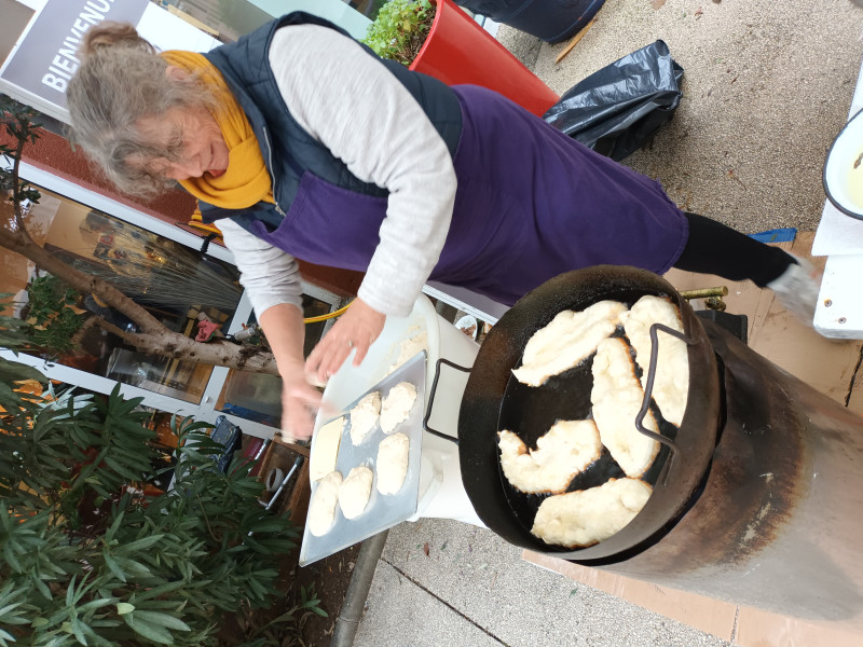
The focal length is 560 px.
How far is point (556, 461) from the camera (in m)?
1.387
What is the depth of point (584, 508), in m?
1.247
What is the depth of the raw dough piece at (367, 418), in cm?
196.9
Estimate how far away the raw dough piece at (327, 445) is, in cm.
216.4
